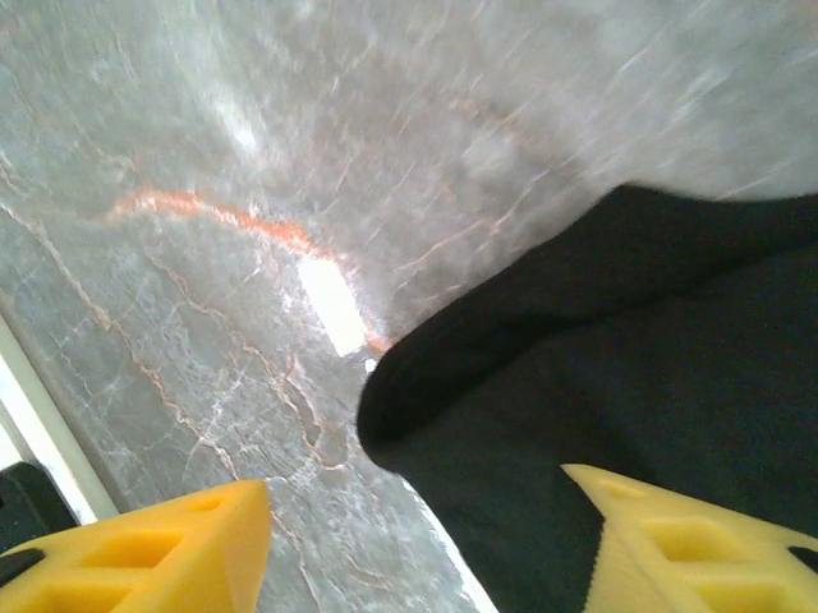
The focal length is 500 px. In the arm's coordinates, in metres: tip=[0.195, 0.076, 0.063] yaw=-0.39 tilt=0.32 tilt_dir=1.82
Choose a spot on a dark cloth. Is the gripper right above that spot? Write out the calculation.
Dark cloth: pixel (643, 348)
Going straight down, the gripper lands at: (446, 393)
Offset right in the image ≈ 0.051 m
Offset up in the image ≈ 0.016 m
Image right, in the arm's axes = (cos(yaw), sin(yaw)) = (cos(-0.39), sin(-0.39)) = (0.925, -0.380)
Image up, in the arm's axes = (-sin(yaw), cos(yaw)) = (0.380, 0.925)
Move = offset right * image right + offset up * image up = 0.051 * (0.925, -0.380) + 0.016 * (0.380, 0.925) = (0.053, -0.005) m
New position = tip + move = (0.195, 0.076) + (0.053, -0.005) = (0.248, 0.071) m
Length of the move = sqrt(0.053^2 + (-0.005)^2) = 0.053 m
Lined up (within 0.02 m)? 0.053 >= 0.02, so no
